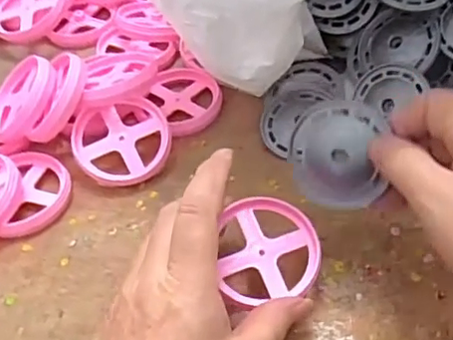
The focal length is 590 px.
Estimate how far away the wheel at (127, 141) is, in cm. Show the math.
Edge pixels: (70, 140), (172, 140)
Actual size: about 6.9 cm
Size in the image = 172 - 70 = 102 px
Distance from the camera = focal length * actual size / size in the image = 590 * 6.9 / 102 = 39.9 cm
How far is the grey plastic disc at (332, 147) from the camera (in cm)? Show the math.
Edge pixels: (336, 99), (336, 208)
Actual size: about 5.8 cm
Size in the image = 208 - 99 = 109 px
Distance from the camera = focal length * actual size / size in the image = 590 * 5.8 / 109 = 31.4 cm
